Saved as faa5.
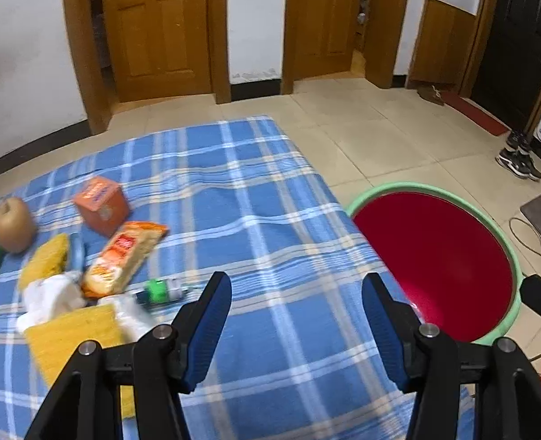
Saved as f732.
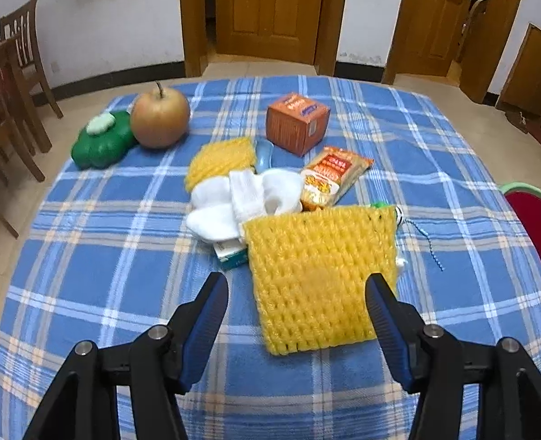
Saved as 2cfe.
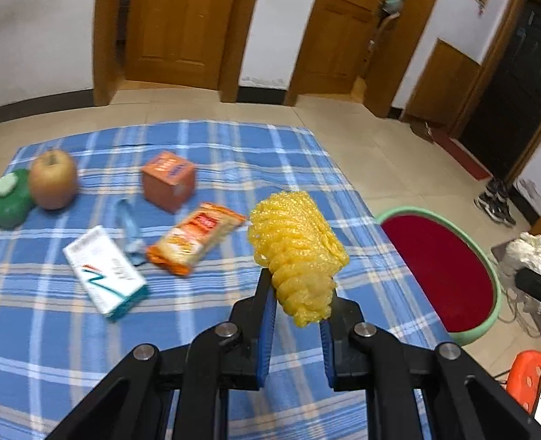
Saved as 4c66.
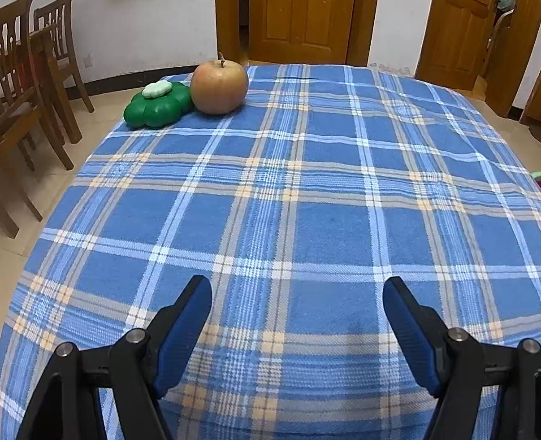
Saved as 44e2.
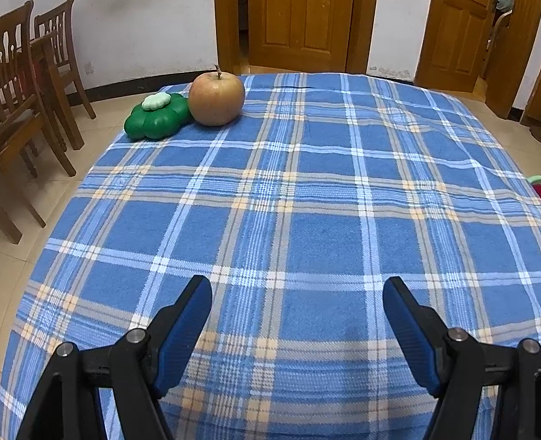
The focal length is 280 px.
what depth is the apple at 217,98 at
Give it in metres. 0.278 metres.
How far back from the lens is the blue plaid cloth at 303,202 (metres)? 0.227 metres.
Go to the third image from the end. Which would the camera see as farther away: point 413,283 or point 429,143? Point 429,143.
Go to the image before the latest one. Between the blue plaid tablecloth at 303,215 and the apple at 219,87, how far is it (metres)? 0.171 metres.
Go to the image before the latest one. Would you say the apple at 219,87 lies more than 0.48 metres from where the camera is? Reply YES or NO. NO.
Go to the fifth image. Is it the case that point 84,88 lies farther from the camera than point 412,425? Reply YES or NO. YES.
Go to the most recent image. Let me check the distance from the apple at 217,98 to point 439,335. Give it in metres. 0.290 metres.
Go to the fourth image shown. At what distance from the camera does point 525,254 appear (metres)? 0.165 metres.
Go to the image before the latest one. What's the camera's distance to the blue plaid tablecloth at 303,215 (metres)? 0.202 metres.
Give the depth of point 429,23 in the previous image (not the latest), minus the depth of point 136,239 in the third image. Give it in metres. 0.949 metres.
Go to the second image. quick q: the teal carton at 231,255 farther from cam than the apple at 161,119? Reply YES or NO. NO.
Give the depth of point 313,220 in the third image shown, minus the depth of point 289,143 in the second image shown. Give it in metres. -0.146 metres.
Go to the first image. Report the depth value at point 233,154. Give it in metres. 0.362 metres.
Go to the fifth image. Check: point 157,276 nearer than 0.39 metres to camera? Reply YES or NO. YES.
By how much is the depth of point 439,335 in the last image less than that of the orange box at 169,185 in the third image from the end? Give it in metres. 0.201 metres.
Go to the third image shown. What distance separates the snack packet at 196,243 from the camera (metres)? 0.253 metres.
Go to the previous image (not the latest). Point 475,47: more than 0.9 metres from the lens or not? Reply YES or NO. YES.
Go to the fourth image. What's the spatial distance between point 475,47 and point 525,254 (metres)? 2.489 metres.
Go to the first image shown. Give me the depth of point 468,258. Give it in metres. 0.335 metres.
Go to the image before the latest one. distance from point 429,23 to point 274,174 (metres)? 1.818 metres.
